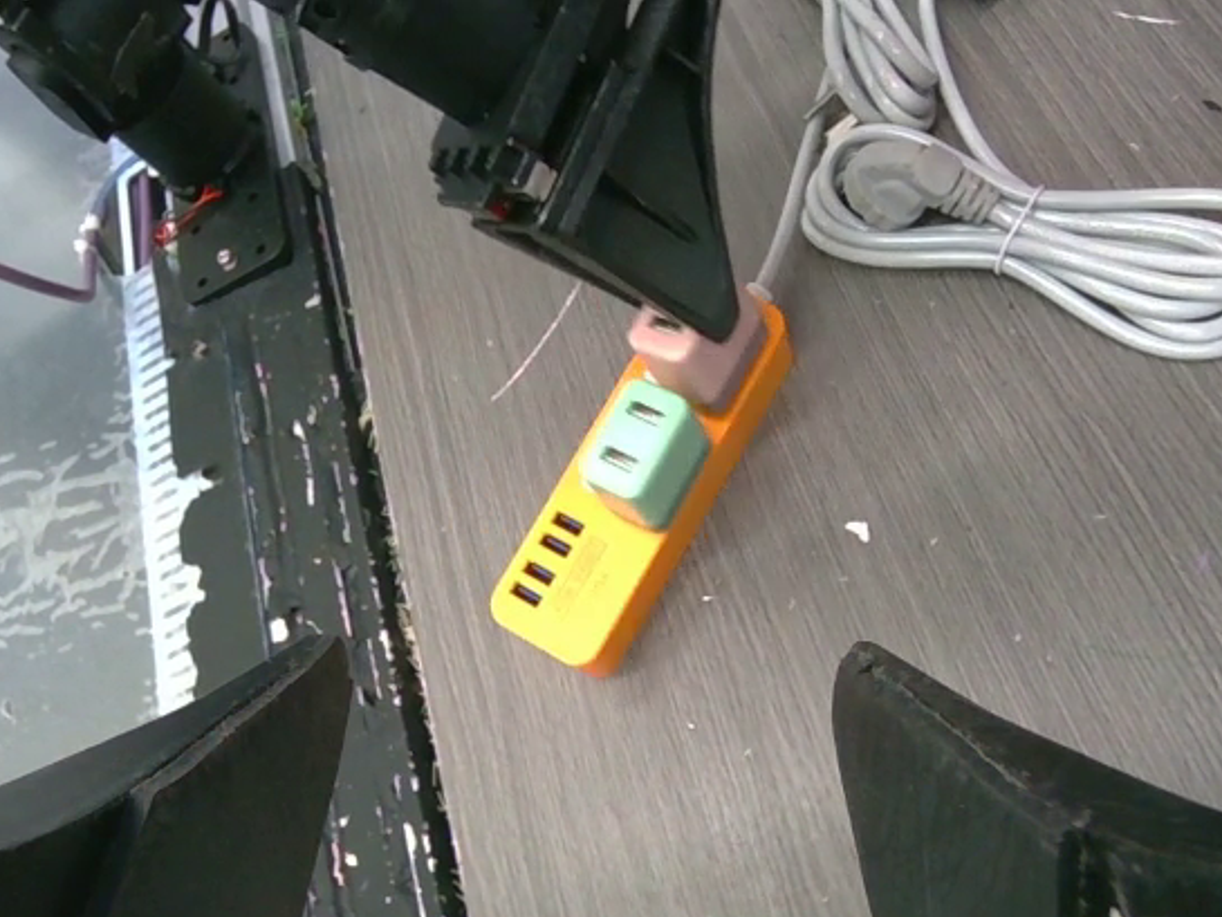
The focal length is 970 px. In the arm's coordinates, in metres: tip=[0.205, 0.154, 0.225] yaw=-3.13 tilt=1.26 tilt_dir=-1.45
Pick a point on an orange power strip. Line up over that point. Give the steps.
Orange power strip: pixel (584, 579)
Spot straight below the gripper: (795, 808)
Offset right in the image ~ -0.068 m
Offset up in the image ~ 0.084 m
Image right, in the arm's axes = (cos(yaw), sin(yaw)) = (cos(-3.13), sin(-3.13)) = (-1.000, -0.012)
Image up, in the arm's axes = (-sin(yaw), cos(yaw)) = (0.012, -1.000)
Move = offset right * image right + offset up * image up = -0.068 * (-1.000, -0.012) + 0.084 * (0.012, -1.000) = (0.069, -0.083) m
Target = tip + move = (0.205, 0.154) + (0.069, -0.083) = (0.274, 0.071) m
Length of the move = sqrt(0.069**2 + (-0.083)**2) = 0.108 m
Lined up to begin with (within 0.02 m)? 0.108 >= 0.02, so no
